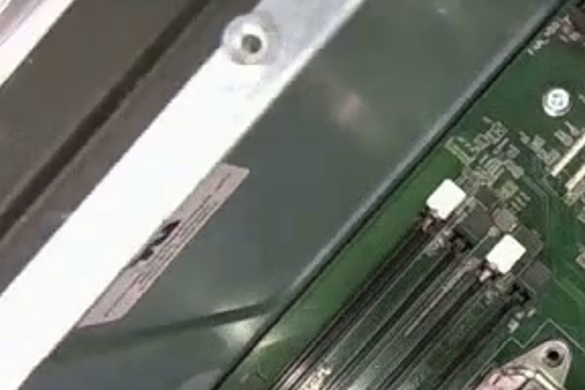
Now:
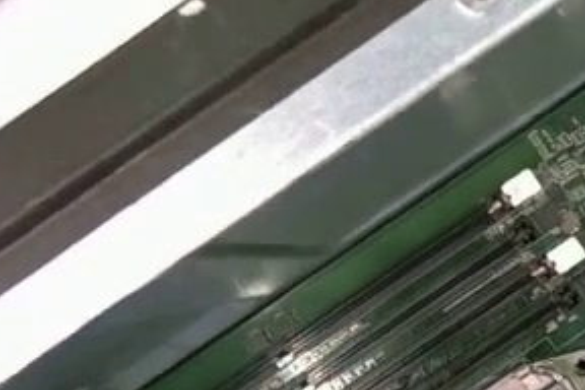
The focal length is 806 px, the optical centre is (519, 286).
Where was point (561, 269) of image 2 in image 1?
[504, 268]
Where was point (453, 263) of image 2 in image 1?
[402, 286]
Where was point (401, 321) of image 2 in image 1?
[364, 356]
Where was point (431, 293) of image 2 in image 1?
[387, 321]
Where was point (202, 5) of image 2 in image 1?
out of view
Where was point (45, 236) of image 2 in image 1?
out of view
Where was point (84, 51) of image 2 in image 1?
hidden
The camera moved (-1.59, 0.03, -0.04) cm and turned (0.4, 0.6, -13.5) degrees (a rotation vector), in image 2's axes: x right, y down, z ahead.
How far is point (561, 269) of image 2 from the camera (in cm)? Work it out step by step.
In image 1: (504, 268)
Lens distortion: small
Without the rotation = (504, 268) rotated by (-0.4, -0.6, 13.5) degrees = (500, 270)
Parallax in x = 500 − 561 = -61 px
Pixels from centre = 500 − 519 = -19 px
Depth = (focal length × move right − pixels from centre × move ahead) / parallax = (806 × (-1.59) − (-19) × (-0.04)) / (-61) = (-1281.54 − 0.76) / (-61) = -1282.3 / (-61) = 21.0 cm
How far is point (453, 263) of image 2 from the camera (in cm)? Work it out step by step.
In image 1: (402, 286)
Lens distortion: small
Without the rotation = (402, 286) rotated by (-0.4, -0.6, 13.5) degrees = (396, 263)
Parallax in x = 396 − 453 = -57 px
Pixels from centre = 396 − 519 = -123 px
Depth = (focal length × move right − pixels from centre × move ahead) / parallax = (806 × (-1.59) − (-123) × (-0.04)) / (-57) = (-1281.54 − 4.92) / (-57) = -1286.46 / (-57) = 22.6 cm
